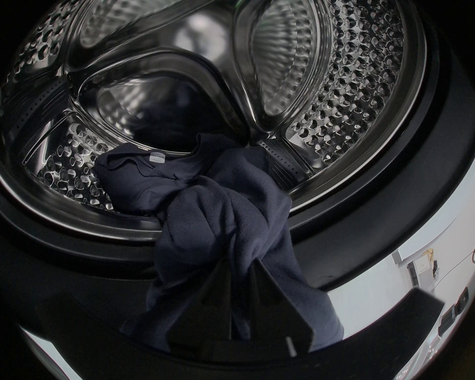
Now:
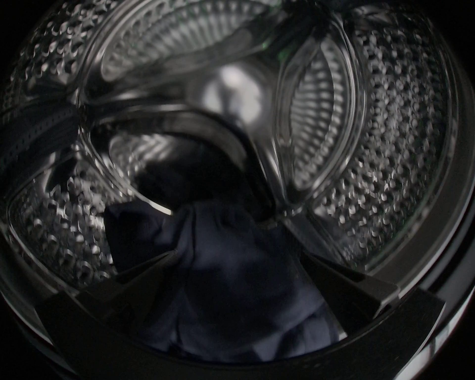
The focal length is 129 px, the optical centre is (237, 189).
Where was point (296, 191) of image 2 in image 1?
[268, 116]
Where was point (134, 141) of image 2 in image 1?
[118, 91]
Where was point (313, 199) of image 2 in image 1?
[284, 124]
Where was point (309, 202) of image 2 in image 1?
[281, 128]
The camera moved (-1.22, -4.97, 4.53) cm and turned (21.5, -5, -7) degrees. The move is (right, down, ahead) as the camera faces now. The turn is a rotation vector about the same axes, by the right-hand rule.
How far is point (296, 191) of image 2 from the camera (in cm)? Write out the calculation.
Same point in image 1: (268, 116)
Lens distortion: too large to triangulate
Depth: about 24.4 cm
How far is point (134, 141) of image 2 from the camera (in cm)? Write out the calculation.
Same point in image 1: (118, 91)
Lens distortion: too large to triangulate
Depth: about 14.3 cm
